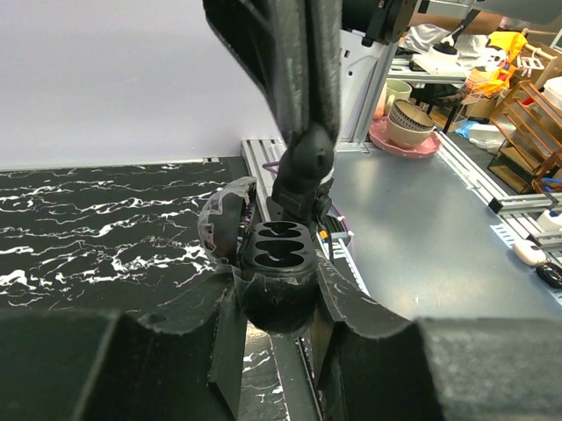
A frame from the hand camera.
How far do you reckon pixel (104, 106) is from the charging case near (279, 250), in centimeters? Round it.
70 cm

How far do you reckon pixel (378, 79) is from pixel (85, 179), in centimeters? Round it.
66 cm

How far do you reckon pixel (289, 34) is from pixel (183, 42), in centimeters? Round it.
63 cm

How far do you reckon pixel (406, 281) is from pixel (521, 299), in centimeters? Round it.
20 cm

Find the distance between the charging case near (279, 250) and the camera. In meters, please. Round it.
0.11 m

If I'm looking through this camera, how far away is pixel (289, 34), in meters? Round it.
0.10 m

